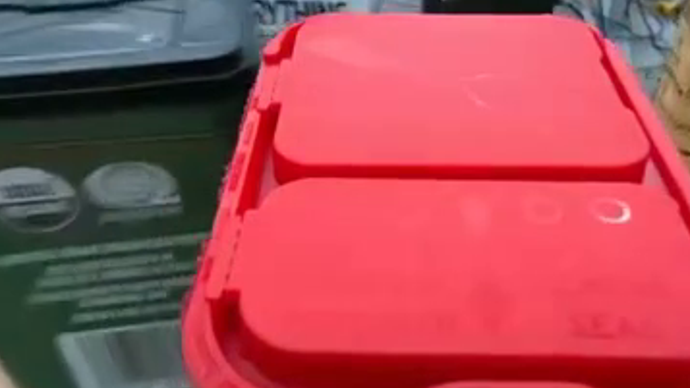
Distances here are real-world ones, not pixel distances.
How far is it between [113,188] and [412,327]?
6.5 centimetres

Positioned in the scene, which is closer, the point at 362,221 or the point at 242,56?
the point at 362,221

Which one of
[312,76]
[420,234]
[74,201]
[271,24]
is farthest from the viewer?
[271,24]

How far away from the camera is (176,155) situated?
97 mm

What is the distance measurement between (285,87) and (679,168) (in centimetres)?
4.5

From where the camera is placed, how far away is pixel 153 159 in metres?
0.10

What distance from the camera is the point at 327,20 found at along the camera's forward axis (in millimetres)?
89

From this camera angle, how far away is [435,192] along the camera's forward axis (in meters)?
0.06

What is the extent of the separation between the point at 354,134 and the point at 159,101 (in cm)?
3.7

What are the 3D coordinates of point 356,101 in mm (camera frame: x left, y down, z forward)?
(-1, -11, 73)

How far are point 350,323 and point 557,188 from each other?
0.03 meters

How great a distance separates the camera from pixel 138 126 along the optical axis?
0.09 meters

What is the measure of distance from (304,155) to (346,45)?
23mm

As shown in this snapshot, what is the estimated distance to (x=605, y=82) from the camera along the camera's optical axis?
0.08 m

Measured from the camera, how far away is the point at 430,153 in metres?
0.07

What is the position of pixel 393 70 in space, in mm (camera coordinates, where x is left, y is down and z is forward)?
(-6, -15, 78)

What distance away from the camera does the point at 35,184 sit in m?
0.10

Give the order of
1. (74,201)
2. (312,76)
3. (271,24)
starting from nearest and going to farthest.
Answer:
(312,76)
(74,201)
(271,24)

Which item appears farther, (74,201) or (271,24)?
(271,24)

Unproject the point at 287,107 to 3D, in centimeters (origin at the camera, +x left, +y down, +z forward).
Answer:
(0.7, -1.0, 7.3)

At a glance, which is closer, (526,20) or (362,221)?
(362,221)

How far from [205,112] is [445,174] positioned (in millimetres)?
43

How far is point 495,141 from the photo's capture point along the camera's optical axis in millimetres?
67
